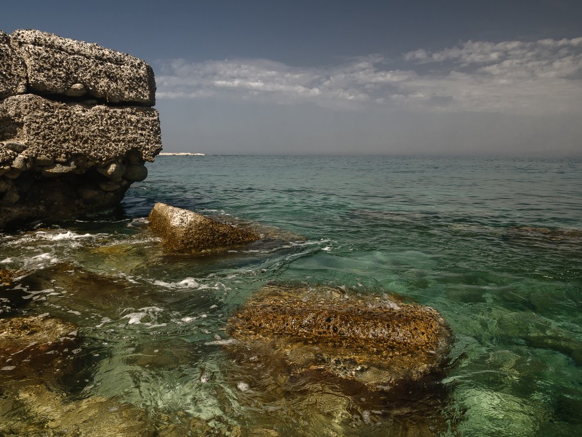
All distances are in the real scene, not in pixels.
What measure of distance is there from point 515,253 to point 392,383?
5.97 m

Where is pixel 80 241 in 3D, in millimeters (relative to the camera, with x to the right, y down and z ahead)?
(-4617, 499, 7968)

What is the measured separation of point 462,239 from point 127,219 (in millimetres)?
8904

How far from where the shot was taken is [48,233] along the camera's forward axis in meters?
8.42

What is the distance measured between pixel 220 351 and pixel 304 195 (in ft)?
44.2

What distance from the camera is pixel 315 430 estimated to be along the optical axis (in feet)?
9.71

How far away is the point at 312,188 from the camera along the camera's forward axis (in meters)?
20.5

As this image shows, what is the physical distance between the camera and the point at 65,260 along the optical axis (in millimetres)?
6699

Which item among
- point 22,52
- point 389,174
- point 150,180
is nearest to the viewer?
point 22,52

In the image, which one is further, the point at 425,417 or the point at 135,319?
the point at 135,319

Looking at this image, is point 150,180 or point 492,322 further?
point 150,180

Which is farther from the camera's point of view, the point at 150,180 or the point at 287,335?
the point at 150,180

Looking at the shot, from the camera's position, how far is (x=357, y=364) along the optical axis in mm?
3720

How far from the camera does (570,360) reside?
409cm

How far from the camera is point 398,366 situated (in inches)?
146

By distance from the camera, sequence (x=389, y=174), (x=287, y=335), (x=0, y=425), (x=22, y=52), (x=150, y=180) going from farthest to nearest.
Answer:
(x=389, y=174), (x=150, y=180), (x=22, y=52), (x=287, y=335), (x=0, y=425)

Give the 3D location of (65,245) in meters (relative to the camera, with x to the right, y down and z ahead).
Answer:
(-4.72, 0.57, 7.59)

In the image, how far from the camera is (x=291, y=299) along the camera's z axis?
5204mm

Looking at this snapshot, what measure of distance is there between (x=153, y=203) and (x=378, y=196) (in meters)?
9.95

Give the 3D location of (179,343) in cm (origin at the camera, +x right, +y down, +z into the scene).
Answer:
(-127, 143, 416)

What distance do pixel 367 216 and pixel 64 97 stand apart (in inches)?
360

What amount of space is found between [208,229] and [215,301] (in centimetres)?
266

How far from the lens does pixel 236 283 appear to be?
5998mm
